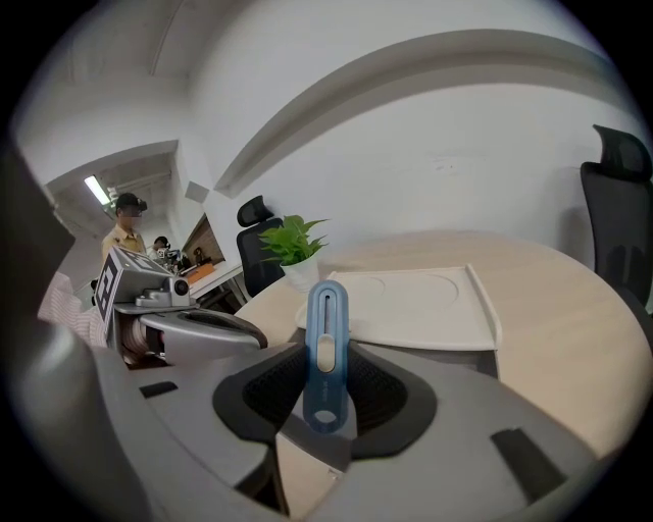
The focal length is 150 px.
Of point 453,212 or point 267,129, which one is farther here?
point 267,129

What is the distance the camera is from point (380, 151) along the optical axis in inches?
22.03

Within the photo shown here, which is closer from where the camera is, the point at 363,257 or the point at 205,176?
the point at 363,257

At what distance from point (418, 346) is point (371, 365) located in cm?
8.8

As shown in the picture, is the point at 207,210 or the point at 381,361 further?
the point at 207,210

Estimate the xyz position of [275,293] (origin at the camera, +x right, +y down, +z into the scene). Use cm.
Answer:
(-17.9, 11.2, 51.5)

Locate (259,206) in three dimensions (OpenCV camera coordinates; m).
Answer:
(-0.446, -0.363, 0.937)

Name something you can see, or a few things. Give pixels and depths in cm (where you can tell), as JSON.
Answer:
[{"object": "bench", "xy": [572, 348]}, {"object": "box", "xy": [407, 306], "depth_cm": 18.2}]

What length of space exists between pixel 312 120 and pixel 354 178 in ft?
1.25

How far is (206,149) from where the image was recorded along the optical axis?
3.075 feet

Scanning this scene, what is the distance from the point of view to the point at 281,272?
37.91 inches

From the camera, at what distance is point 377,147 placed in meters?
0.56

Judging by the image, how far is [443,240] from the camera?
486 millimetres

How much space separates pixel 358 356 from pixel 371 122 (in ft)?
2.61

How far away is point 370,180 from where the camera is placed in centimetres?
64.2

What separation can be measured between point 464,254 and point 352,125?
0.68 meters

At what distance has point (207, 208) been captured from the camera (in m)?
1.28

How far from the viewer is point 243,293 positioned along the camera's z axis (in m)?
1.93
